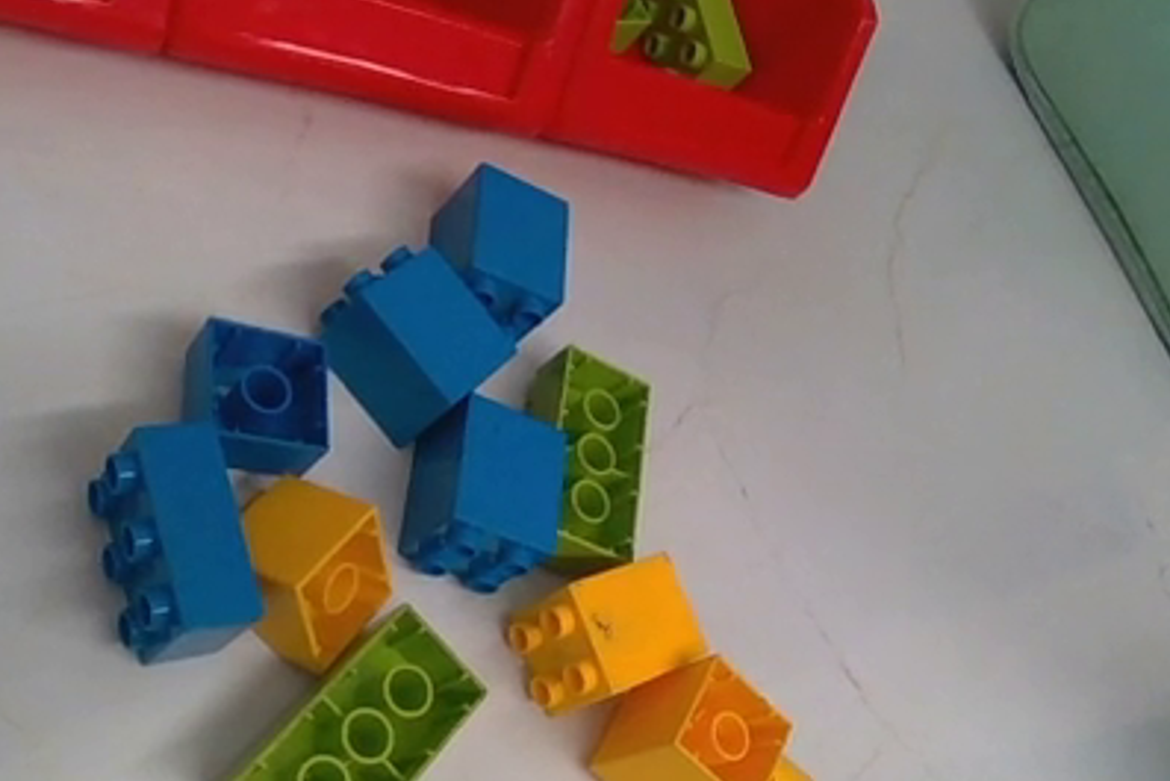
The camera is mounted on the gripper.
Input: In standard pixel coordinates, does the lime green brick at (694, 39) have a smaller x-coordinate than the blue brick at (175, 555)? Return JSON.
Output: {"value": "no"}
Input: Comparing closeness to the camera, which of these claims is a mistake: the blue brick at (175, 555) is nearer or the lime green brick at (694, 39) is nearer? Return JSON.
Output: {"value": "the lime green brick is nearer"}
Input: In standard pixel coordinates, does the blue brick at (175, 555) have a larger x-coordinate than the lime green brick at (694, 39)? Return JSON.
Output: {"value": "no"}
